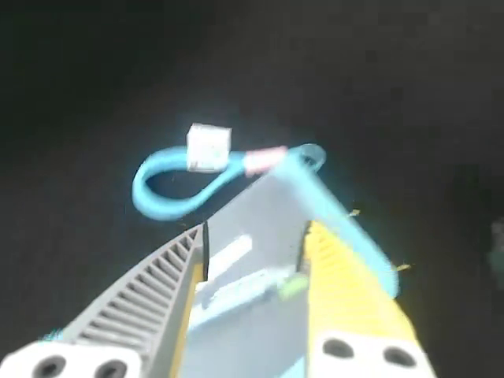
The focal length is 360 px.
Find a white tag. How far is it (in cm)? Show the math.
Position in the image: (209, 147)
Endpoints: (209, 124), (209, 172)
Apparent size = 172 - 124 = 48 px
Real size ≈ 4.2 cm
Distance = focal length × real size / apparent size = 360 × 4.2 / 48 = 31.5 cm
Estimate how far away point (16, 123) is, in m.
0.302
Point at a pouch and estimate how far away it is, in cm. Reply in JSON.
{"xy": [252, 292], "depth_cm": 26.1}
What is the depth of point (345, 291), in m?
0.097
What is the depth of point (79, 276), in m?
0.264
